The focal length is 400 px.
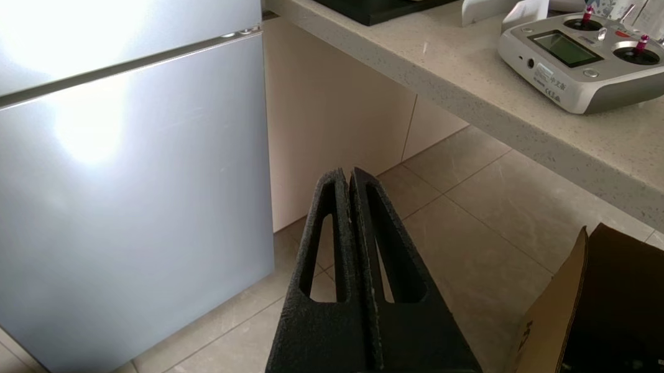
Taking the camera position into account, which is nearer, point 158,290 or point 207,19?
point 207,19

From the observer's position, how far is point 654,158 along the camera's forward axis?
1.443ft

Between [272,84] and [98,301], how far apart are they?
0.61 m

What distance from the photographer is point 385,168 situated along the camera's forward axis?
1493mm

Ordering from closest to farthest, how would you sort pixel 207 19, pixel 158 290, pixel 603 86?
1. pixel 603 86
2. pixel 207 19
3. pixel 158 290

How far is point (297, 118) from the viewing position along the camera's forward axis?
1.04 metres

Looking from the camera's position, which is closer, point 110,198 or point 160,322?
point 110,198

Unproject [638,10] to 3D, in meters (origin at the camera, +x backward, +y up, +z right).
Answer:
(-0.598, 0.252, 0.437)

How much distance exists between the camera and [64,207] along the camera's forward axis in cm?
66.7

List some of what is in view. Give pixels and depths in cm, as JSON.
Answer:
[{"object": "grey remote controller", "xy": [589, 61], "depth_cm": 49.2}]

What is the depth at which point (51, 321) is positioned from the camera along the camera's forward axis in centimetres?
78.5

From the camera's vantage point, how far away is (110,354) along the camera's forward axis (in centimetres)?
96.3

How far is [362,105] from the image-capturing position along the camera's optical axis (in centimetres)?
119.1

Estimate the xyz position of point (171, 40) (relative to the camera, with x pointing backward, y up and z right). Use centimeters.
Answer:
(-63.7, 23.4, -25.8)

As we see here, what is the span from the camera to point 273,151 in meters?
1.06

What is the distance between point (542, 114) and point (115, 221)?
72.9cm

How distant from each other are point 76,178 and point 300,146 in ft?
1.90

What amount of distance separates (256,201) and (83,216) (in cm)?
39.2
